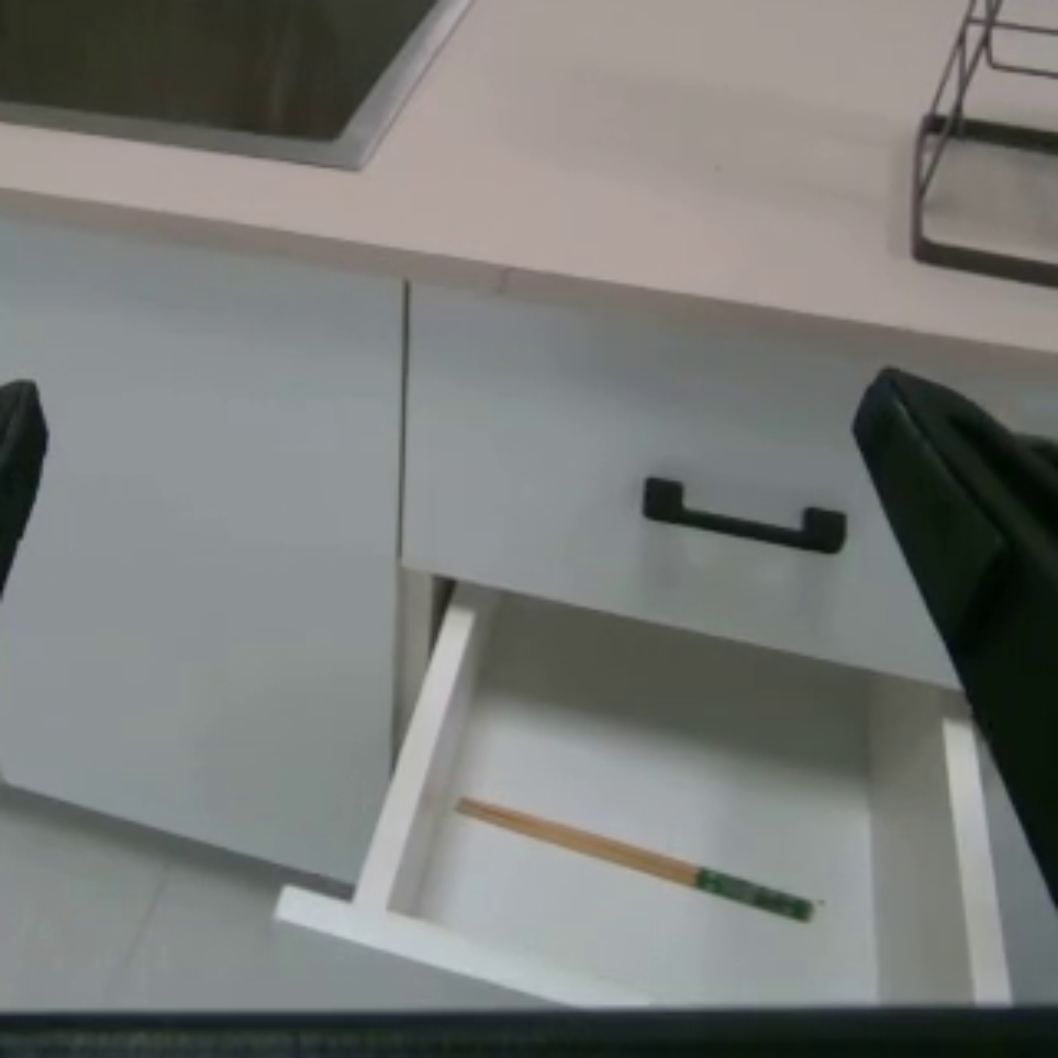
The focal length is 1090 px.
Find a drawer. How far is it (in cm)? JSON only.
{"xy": [776, 766], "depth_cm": 77.9}
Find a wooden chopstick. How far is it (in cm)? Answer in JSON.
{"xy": [594, 845], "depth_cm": 73.5}
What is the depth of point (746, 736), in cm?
79.5
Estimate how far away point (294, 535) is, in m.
0.686
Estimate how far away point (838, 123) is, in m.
0.626
